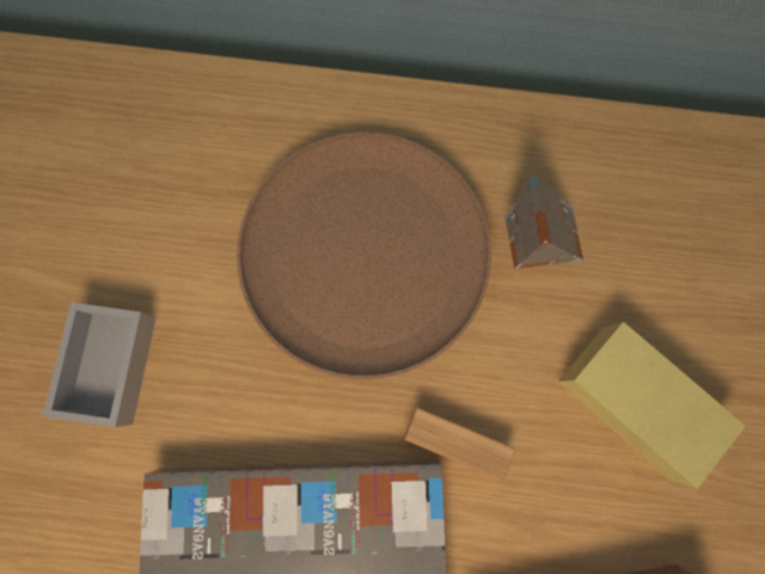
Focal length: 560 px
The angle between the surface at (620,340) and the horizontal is 0°.
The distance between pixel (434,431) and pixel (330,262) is 14.9 cm.
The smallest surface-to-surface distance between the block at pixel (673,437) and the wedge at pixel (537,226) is 5.5 cm.
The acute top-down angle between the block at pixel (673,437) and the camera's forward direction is 50°.
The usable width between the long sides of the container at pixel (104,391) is 4.1 cm.
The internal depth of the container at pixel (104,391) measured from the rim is 2.4 cm.
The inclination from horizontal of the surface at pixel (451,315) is 23°.
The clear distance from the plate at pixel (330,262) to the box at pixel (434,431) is 2.6 cm.
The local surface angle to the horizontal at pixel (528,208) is 90°.
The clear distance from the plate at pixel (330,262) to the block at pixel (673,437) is 8.0 cm.
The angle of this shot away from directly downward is 11°.
